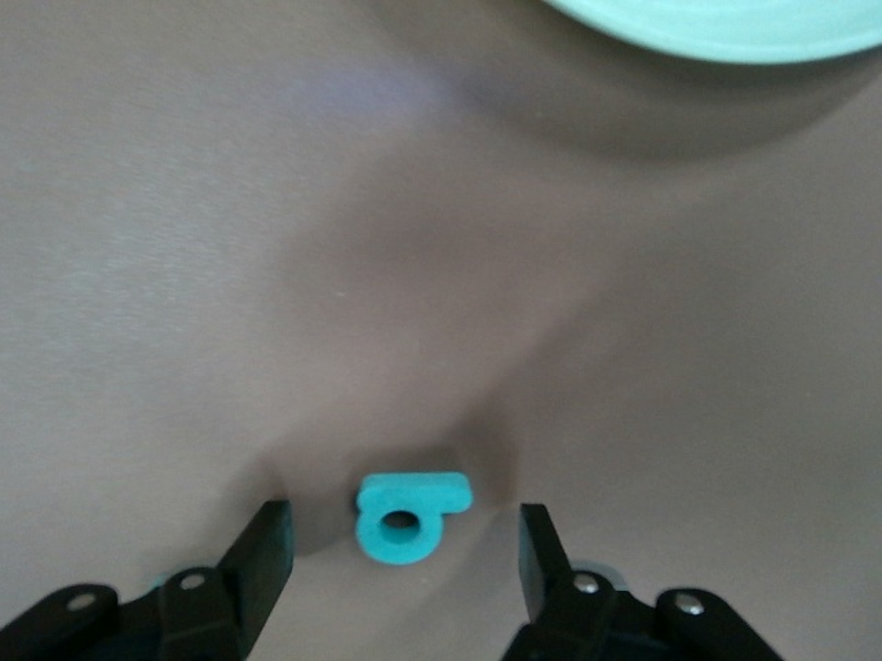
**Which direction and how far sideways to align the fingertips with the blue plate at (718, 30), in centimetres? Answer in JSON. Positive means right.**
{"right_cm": 7.5}

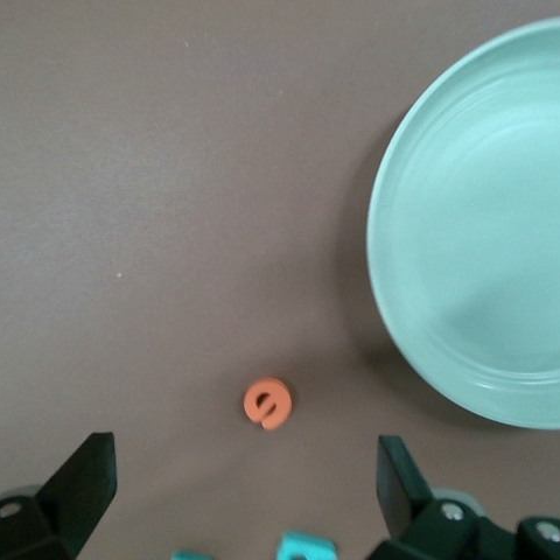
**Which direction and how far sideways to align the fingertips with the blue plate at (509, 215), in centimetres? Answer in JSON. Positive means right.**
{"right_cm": 13.4}

